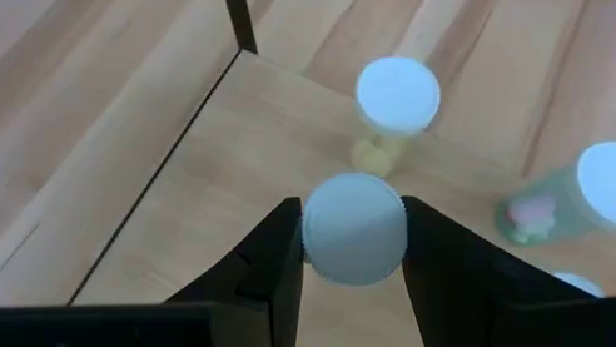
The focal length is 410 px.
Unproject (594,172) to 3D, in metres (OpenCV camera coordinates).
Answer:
(0.094, 0.000, 0.130)

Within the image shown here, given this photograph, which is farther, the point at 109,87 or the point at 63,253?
the point at 109,87

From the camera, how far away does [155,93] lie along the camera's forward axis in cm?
24.2

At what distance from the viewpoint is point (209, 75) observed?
0.246 meters

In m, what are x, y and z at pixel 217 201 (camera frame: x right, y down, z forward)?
(-0.048, 0.014, 0.220)

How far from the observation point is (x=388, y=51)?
25.2 cm

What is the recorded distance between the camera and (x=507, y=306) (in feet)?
0.189

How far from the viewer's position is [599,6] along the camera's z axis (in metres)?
0.263

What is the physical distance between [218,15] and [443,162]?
16.8 cm

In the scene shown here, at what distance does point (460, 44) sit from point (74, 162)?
0.241 m

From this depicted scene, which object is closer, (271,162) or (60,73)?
(271,162)

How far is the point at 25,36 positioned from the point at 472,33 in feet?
0.934

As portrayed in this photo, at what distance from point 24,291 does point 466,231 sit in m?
0.216

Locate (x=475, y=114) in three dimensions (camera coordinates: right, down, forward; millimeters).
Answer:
(100, -35, 239)

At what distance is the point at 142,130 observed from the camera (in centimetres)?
23.5

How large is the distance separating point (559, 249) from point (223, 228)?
6.92 inches

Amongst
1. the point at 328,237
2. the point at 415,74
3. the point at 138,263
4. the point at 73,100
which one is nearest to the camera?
the point at 328,237

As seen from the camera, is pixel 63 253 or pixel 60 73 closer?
pixel 63 253

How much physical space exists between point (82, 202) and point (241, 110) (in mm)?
98

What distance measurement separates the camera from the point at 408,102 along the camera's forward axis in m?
0.126

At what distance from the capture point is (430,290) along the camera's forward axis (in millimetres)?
84

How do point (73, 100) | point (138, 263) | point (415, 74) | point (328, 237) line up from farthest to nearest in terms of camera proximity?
1. point (73, 100)
2. point (138, 263)
3. point (415, 74)
4. point (328, 237)

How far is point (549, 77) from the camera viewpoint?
0.247 metres
